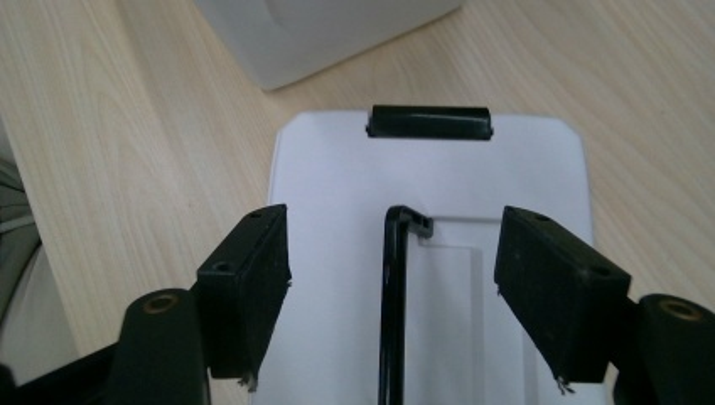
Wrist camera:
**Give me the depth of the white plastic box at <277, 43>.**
19.6 centimeters

